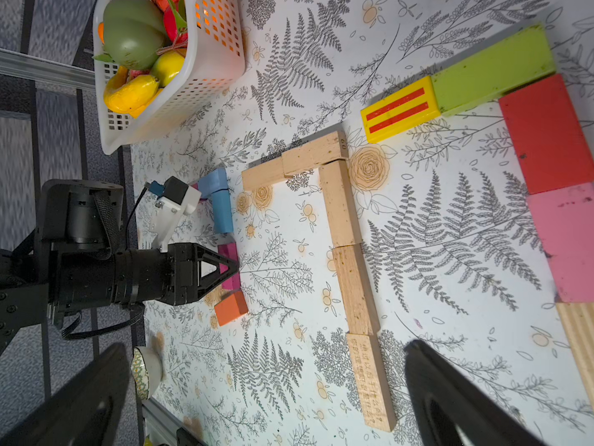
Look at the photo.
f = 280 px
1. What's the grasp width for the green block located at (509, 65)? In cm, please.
3.2 cm
